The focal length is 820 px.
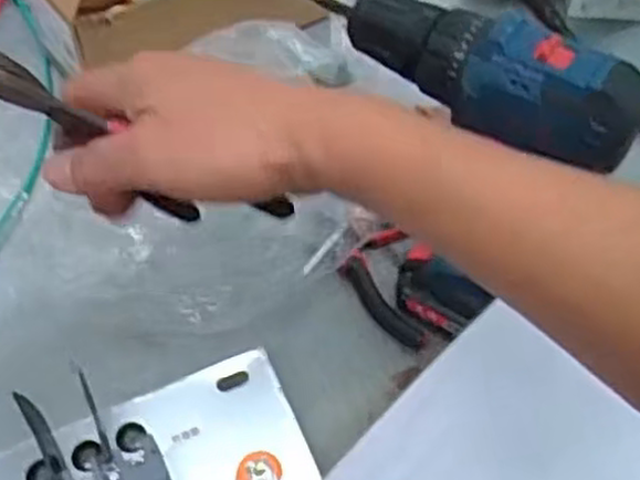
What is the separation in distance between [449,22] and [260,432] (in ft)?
0.822

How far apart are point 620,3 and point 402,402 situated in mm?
446

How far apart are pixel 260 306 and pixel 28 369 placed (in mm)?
151

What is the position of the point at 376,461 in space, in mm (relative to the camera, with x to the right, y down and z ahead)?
(32, 124, 452)

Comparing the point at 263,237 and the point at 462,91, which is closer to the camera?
the point at 462,91

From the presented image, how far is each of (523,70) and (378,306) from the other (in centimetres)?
21.4

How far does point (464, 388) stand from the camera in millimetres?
507

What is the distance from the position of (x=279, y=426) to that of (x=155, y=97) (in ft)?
0.720

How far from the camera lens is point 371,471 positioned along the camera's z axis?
0.450 m

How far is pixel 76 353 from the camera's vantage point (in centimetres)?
52.8

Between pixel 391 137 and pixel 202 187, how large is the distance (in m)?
0.084

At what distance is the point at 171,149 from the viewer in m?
0.339

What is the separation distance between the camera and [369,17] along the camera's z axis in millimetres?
421

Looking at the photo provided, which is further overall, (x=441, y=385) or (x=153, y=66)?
(x=441, y=385)

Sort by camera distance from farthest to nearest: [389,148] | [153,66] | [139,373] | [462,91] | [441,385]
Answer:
[139,373], [441,385], [462,91], [153,66], [389,148]

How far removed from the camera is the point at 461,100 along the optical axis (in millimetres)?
403

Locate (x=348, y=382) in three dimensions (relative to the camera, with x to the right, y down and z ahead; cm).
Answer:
(1.9, 9.1, 51.9)

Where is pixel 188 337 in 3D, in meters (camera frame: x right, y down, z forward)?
(-0.085, 0.064, 0.533)

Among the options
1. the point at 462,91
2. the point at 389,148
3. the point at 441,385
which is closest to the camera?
the point at 389,148

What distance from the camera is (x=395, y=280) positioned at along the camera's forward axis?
1.774 ft

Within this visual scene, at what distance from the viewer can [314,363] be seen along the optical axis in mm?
527

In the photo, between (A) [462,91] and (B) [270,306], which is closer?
(A) [462,91]

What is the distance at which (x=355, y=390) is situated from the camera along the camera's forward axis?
514 millimetres
